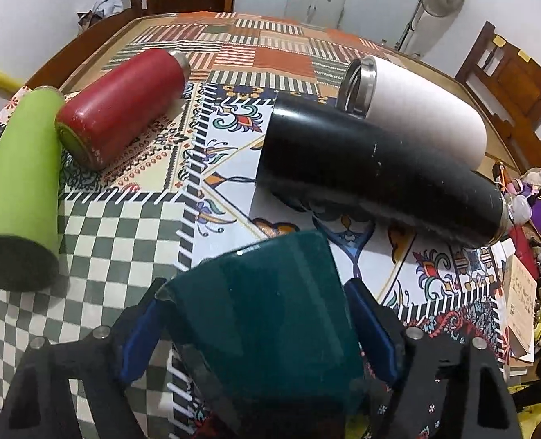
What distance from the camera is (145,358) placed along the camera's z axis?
0.074 metres

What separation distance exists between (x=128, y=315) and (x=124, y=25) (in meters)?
1.271

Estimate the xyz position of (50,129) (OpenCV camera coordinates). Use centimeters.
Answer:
(-16.5, -6.7, 12.5)

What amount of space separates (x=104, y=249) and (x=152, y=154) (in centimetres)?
8.5

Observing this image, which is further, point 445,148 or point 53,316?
point 445,148

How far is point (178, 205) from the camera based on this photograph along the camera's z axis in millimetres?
160

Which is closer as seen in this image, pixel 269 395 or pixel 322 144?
pixel 269 395

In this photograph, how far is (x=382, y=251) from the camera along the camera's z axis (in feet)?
0.540

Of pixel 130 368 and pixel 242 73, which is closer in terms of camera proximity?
pixel 130 368

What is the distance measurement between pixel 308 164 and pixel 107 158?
0.137 m

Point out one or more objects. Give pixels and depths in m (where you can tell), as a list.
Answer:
- dark teal cup [275, 319]: 0.073 m
- green tumbler [19, 196]
- white flask [422, 115]: 0.150 m
- black flask [373, 172]: 0.128 m
- patterned cloth [124, 237]: 0.141 m
- red flask [120, 106]: 0.141 m

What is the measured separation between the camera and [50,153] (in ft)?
0.398

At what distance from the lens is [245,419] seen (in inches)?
2.92

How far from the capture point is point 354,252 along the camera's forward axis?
160mm

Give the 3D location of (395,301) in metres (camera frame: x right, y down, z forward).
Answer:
(0.084, 0.054, 0.147)

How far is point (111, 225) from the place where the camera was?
0.144 meters

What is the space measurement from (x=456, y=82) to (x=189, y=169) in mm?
1786

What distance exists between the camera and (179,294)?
7.7 cm
